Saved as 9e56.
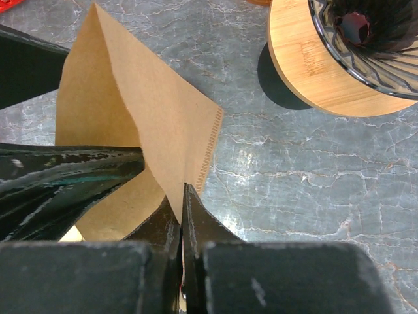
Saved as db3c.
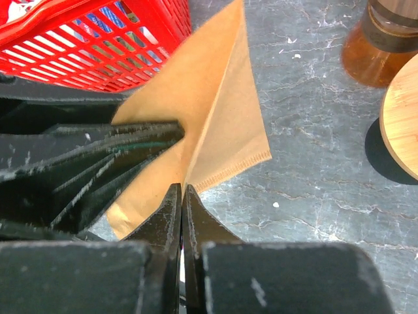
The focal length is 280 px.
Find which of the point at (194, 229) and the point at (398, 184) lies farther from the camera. The point at (398, 184) is the more distant one.
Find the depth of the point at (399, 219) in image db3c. I'd say 33.7 cm.
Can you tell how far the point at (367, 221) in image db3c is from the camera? Estimated at 34.5 cm.
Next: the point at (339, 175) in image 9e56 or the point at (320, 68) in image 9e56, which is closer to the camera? The point at (320, 68) in image 9e56.
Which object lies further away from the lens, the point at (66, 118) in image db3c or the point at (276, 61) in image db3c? The point at (276, 61) in image db3c is more distant.
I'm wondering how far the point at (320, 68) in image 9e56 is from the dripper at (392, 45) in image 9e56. Roughly 4.5 cm in a straight line.
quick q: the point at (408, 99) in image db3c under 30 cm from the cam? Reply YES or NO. YES
